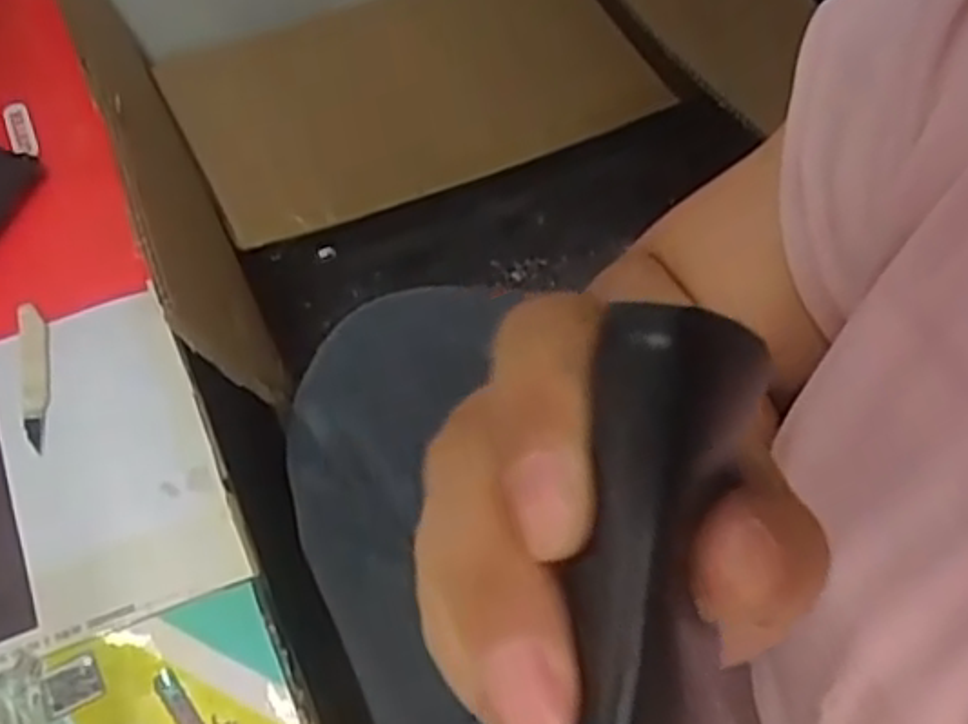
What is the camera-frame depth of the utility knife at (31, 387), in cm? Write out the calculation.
Edge pixels: (32, 303), (39, 453)
Real size across the line of sight ≈ 6.9 cm
Size in the image = √((39 − 32)² + (453 − 303)²) = 150 px
Focal length ≈ 1050 px
Depth = focal length × real size / size in the image = 1050 × 6.9 / 150 = 48.3 cm
